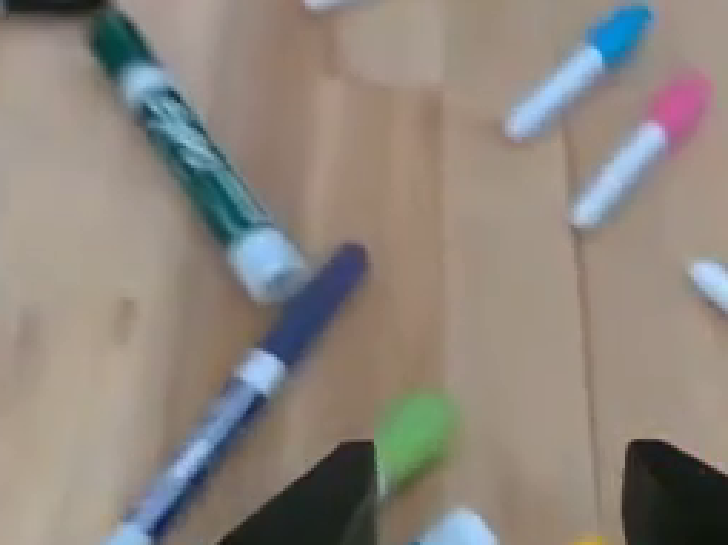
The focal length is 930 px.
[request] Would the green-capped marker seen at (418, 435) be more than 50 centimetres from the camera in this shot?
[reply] Nope.
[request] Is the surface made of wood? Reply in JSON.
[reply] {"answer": "yes"}
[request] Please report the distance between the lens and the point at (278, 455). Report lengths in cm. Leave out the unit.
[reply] 25.3
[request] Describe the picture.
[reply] Several colourful markers lie scattered on a wooden surface, with dark gripper fingers showing at the bottom edge.
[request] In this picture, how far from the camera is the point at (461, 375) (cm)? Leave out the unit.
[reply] 27.1
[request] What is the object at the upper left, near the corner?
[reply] It is a green marker with a white end.
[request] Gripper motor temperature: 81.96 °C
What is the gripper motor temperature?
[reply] 81.96 °C
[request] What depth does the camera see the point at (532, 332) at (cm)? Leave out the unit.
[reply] 28.2
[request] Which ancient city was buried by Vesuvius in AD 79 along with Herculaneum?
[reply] Pompeii was buried by the eruption of Vesuvius in AD 79.
